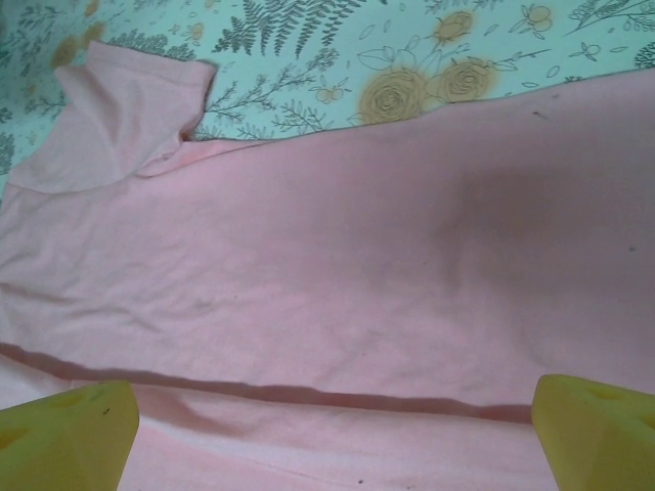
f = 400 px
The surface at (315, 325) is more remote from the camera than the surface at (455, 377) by 35 mm.
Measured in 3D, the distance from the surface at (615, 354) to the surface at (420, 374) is 83 mm.
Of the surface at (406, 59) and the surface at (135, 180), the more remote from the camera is the surface at (135, 180).
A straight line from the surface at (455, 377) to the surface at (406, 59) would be 184 mm long.
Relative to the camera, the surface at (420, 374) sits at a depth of 195 mm.
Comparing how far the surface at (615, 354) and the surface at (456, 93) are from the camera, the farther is the surface at (456, 93).
